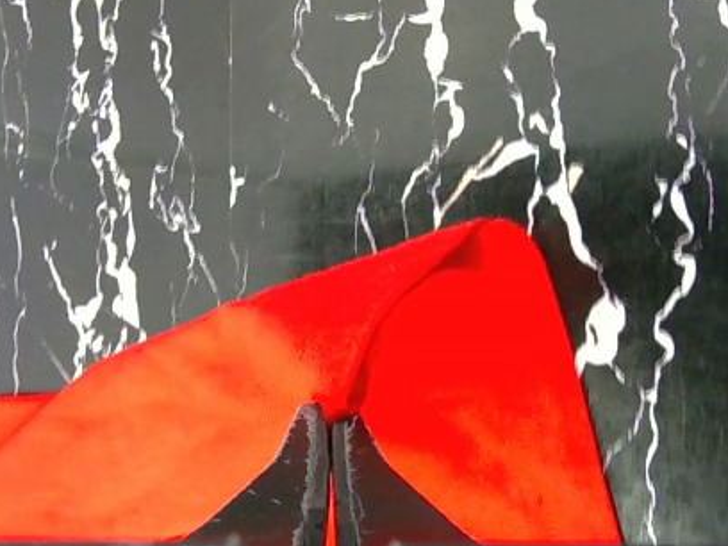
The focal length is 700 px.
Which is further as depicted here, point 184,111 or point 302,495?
point 184,111

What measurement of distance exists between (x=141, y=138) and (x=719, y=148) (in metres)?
0.238

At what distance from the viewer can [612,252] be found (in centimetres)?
21.9

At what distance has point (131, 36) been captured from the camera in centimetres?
32.7

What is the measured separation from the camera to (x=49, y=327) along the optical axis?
0.365 m

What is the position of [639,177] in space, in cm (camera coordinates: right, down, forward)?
(8.3, -2.8, 21.5)

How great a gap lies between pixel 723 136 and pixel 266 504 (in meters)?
0.176

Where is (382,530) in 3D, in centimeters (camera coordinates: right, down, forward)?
(0.2, 3.1, 8.1)

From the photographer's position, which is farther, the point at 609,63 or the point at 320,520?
the point at 609,63

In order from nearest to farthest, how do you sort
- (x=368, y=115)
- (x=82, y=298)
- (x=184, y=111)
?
(x=368, y=115) < (x=184, y=111) < (x=82, y=298)

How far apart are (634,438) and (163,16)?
259mm

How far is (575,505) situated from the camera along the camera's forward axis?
217mm

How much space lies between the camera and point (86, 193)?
1.134 feet

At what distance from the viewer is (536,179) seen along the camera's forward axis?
231 mm

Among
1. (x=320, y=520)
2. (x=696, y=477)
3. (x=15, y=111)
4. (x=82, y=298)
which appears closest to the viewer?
(x=320, y=520)

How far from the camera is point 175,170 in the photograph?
1.030ft

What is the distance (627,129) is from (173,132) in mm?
192

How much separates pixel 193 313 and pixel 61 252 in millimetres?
98

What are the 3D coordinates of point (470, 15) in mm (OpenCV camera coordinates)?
(35, -86, 242)

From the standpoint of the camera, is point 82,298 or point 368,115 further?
point 82,298

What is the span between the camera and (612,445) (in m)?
0.219

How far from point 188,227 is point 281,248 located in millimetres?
53

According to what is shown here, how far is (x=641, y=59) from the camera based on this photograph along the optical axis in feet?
0.704
